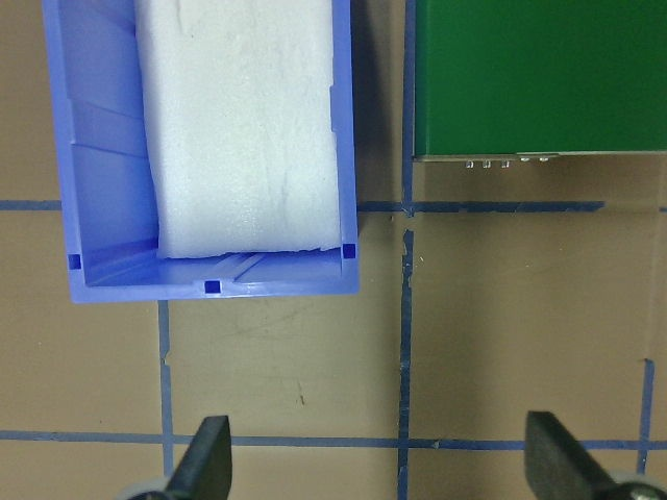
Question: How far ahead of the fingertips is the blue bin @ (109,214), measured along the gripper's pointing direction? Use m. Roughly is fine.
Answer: 0.21 m

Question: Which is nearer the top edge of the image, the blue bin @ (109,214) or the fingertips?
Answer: the blue bin @ (109,214)

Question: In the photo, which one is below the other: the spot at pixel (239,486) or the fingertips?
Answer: the spot at pixel (239,486)

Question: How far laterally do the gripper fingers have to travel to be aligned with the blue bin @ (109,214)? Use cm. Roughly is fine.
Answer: left: 19 cm

